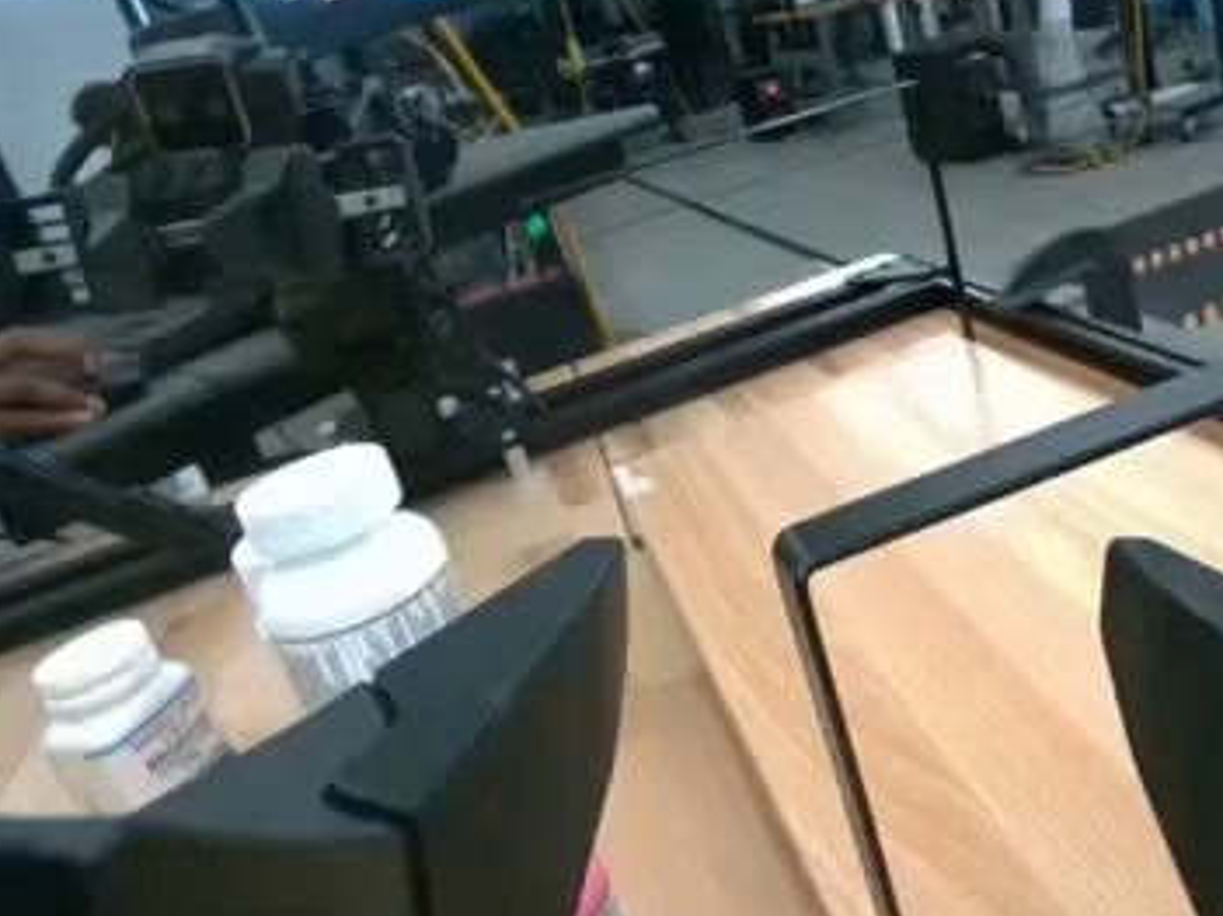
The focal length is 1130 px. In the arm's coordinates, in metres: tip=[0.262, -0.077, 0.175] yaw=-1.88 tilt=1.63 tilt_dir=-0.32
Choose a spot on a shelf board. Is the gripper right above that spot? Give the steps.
Shelf board: pixel (1008, 625)
Going straight down, the gripper lands: below the picture
Gap right in the picture: about 0.029 m
Gap up in the picture: about 0.221 m
Picture right, in the arm's axes = (cos(yaw), sin(yaw)) = (cos(-1.88), sin(-1.88)) = (-0.304, -0.953)
Picture up, in the arm's axes = (-sin(yaw), cos(yaw)) = (0.953, -0.304)
Move = gap right * picture right + gap up * picture up = 0.029 * (-0.304, -0.953) + 0.221 * (0.953, -0.304) = (0.202, -0.095) m
New position = tip + move = (0.262, -0.077) + (0.202, -0.095) = (0.464, -0.172) m
Distance to move = sqrt(0.202^2 + (-0.095)^2) = 0.223 m
Lined up (within 0.02 m)? 0.223 >= 0.02, so no
